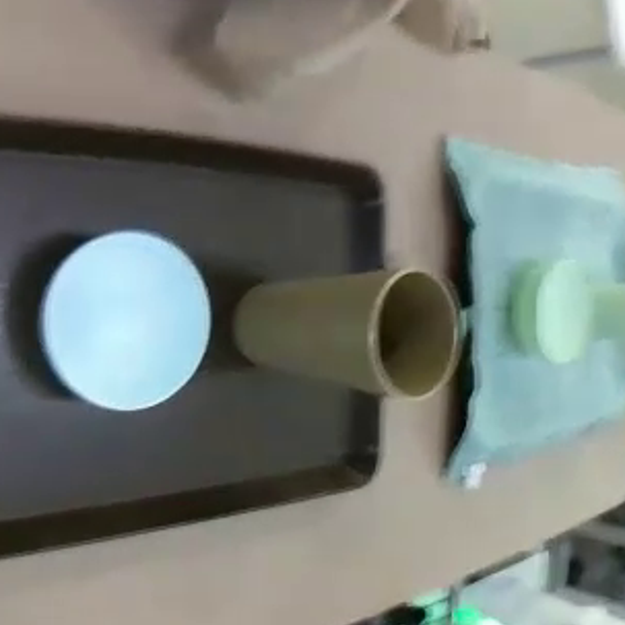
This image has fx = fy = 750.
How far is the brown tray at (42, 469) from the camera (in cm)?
53.7
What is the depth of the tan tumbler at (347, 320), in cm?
48.9
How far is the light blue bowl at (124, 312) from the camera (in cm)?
48.3
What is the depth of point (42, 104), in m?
0.47
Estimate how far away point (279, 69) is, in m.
0.51
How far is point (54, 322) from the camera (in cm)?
44.5
